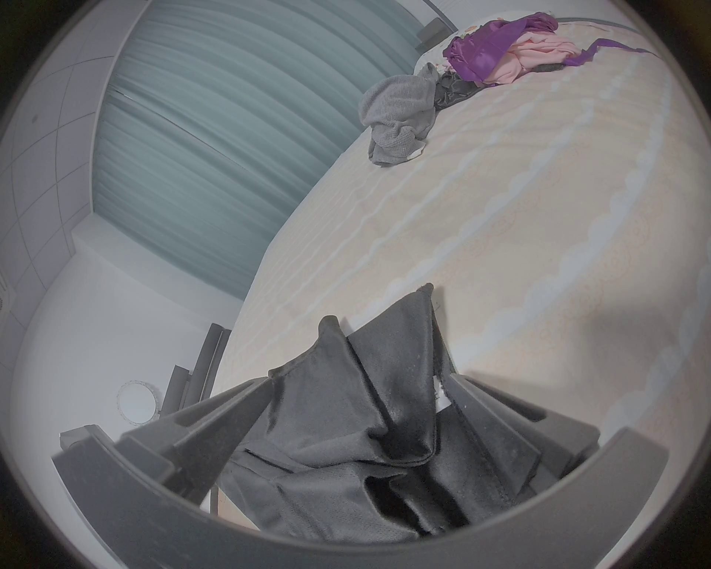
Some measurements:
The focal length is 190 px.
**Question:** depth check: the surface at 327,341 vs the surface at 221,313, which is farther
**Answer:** The surface at 221,313 sits farther back.

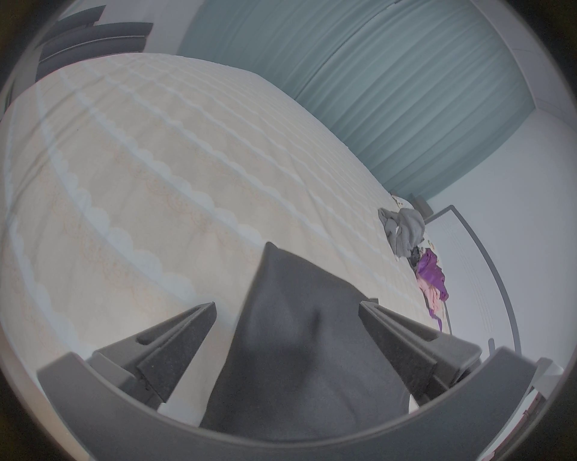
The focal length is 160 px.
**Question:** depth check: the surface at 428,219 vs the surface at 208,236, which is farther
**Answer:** The surface at 428,219 sits farther back.

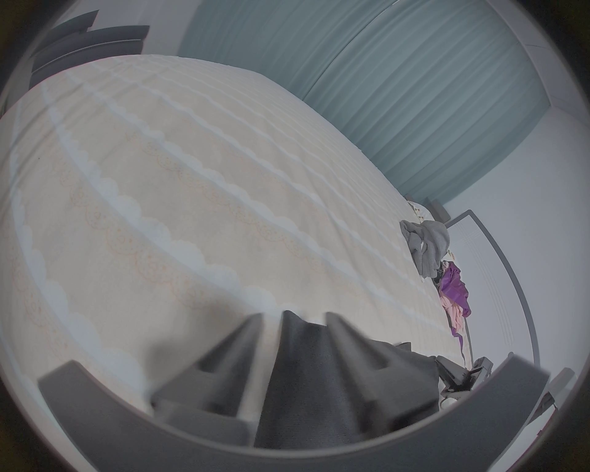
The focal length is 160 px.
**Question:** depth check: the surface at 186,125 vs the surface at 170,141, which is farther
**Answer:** The surface at 186,125 sits farther back.

